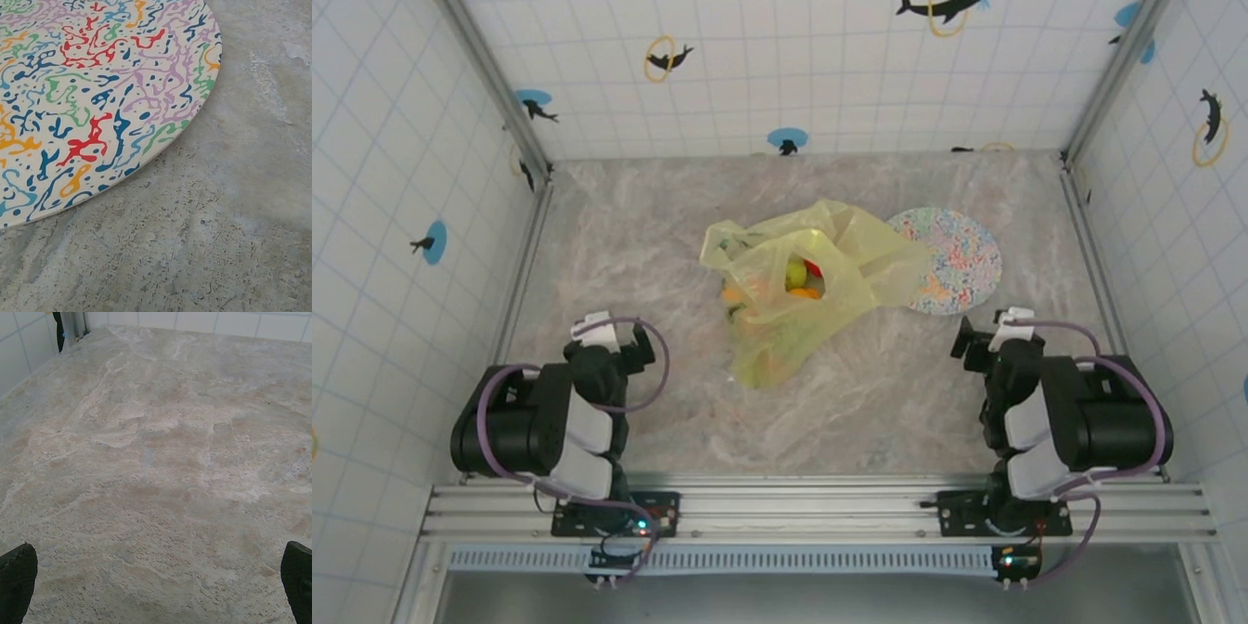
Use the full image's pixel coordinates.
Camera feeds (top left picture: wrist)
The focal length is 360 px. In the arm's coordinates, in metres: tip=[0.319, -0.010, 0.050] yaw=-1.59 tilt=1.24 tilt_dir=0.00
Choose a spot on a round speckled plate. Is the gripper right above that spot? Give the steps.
Round speckled plate: at (19, 92)
Where the gripper would land: (176, 308)
Offset right in the picture ≈ -0.085 m
Offset up in the picture ≈ 0.113 m
Picture right, in the arm's axes = (cos(yaw), sin(yaw)) = (cos(-1.59), sin(-1.59)) = (-0.019, -1.000)
Picture up, in the arm's axes = (-sin(yaw), cos(yaw)) = (1.000, -0.019)
Move = offset right × picture right + offset up × picture up = -0.085 × (-0.019, -1.000) + 0.113 × (1.000, -0.019) = (0.115, 0.083) m
New position = tip + move = (0.319, -0.010) + (0.115, 0.083) = (0.434, 0.073) m
Distance to move = √(0.115² + 0.083²) = 0.142 m
Lined up (within 0.02 m)? 0.142 ≥ 0.02, so no
